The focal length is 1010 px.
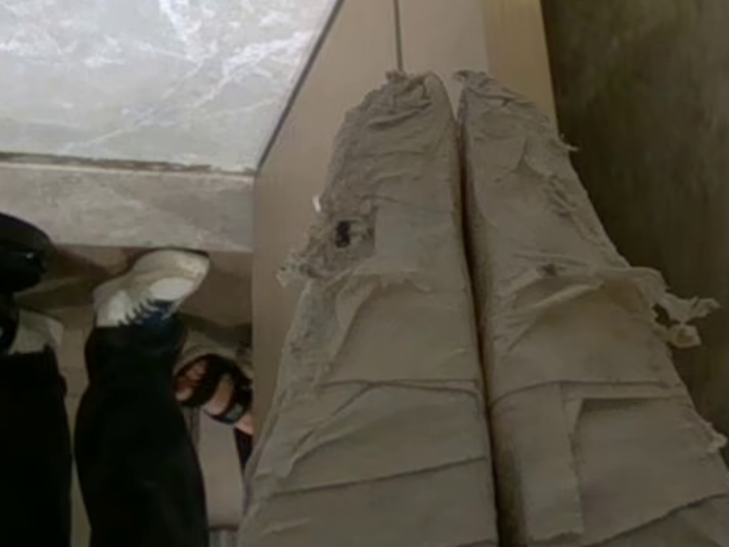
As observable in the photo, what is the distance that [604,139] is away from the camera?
738 millimetres

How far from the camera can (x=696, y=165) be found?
61.6 centimetres

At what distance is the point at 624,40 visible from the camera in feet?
2.302

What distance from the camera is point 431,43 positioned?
702 millimetres

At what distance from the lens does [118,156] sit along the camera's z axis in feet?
4.470

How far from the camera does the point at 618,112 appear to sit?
71.5cm

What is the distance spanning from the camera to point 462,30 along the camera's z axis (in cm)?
64.8

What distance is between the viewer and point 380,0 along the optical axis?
0.829 meters
